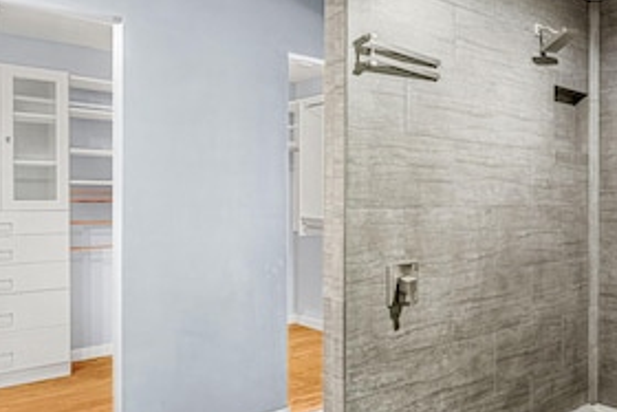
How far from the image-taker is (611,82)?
10.8 ft

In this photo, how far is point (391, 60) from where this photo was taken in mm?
2424

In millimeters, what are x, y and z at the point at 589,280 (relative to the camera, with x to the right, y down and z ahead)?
(1666, 443, 3369)

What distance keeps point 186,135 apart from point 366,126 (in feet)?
3.70

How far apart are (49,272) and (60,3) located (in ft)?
8.11

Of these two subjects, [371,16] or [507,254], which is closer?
[371,16]

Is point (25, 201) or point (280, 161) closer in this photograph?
point (280, 161)

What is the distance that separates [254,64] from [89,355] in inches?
121

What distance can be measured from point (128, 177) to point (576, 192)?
93.7 inches

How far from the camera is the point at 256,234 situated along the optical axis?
11.1 ft

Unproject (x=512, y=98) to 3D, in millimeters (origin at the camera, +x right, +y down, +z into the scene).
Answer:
(1045, -548, 2951)

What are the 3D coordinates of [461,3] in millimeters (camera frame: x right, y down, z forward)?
(720, -939, 2723)

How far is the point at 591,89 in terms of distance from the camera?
11.0ft

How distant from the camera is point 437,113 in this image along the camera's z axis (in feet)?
8.61

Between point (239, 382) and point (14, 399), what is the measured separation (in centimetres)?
178

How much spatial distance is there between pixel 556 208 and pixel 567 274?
1.27ft

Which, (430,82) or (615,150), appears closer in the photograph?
(430,82)

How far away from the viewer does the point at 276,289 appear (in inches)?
136

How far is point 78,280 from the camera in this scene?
518 centimetres

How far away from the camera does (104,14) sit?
291 centimetres

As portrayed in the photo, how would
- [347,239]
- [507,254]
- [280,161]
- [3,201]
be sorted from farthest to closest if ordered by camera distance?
[3,201], [280,161], [507,254], [347,239]

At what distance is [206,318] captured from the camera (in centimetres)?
322

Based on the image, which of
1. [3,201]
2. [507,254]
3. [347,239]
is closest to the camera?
[347,239]
